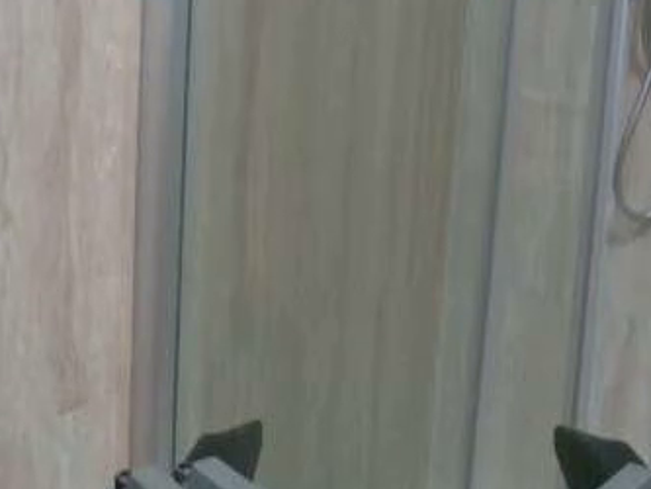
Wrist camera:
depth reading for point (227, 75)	21.1 inches
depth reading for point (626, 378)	34.4 inches
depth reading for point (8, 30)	17.1 inches
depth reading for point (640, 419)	34.1 inches
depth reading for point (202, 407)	21.7 inches
